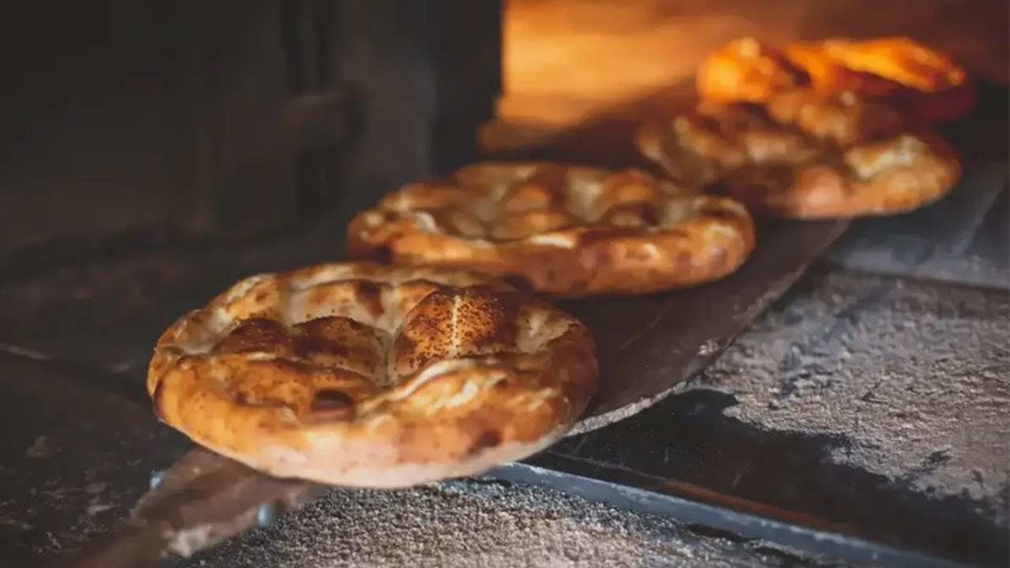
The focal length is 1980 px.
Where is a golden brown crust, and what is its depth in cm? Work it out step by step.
Position in the image: (372, 375)
Edge pixels: (147, 375), (596, 372)
Size in the image = sqrt((596 - 147)**2 + (375 - 372)**2) = 449 px
Physical size ~ 22.0 cm
Depth = focal length * physical size / size in the image = 1980 * 22.0 / 449 = 97.0 cm
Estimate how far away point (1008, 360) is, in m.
1.123
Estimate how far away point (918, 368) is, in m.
1.120
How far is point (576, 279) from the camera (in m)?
1.145
